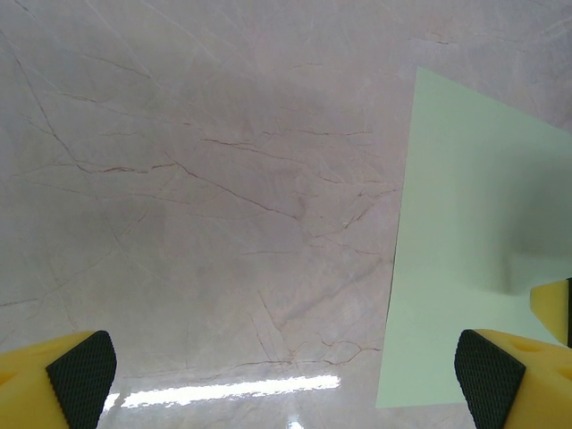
the green sheet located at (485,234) ahead of fingertips along the gripper's pointing direction: 12.3 cm.
lateral correction for the green sheet: Right.
